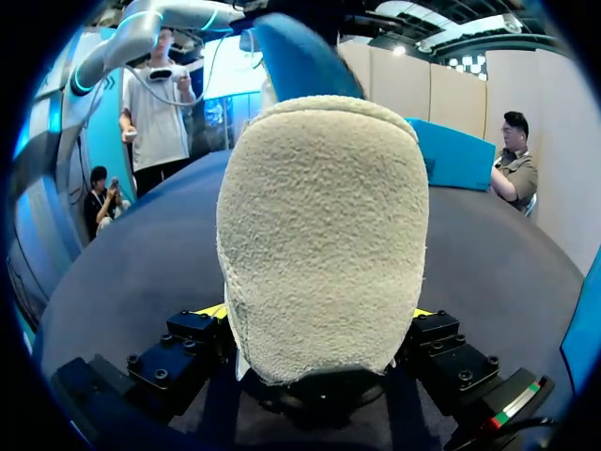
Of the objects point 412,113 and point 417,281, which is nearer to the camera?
point 417,281

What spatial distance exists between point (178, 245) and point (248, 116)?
2.029 metres

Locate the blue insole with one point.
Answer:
[300,56]

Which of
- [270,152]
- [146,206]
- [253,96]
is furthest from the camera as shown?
[253,96]

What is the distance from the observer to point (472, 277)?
14.8 centimetres

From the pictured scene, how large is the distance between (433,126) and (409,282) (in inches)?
15.72

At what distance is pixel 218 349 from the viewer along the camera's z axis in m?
0.069

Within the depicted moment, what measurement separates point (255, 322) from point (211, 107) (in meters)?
2.276

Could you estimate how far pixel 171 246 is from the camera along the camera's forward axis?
0.631 ft

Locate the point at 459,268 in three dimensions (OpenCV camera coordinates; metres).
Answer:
(0.151, 0.039, 0.162)

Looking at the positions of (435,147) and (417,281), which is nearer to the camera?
(417,281)

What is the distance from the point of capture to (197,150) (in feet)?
5.825

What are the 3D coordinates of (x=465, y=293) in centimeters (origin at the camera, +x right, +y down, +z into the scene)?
(13.6, 5.6, 13.3)

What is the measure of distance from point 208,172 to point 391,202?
55.2 cm

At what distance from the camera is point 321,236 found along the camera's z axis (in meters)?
0.054

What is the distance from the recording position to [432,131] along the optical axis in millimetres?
314

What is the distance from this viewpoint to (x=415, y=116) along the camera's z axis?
187.1cm

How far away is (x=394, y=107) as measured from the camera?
182.6cm
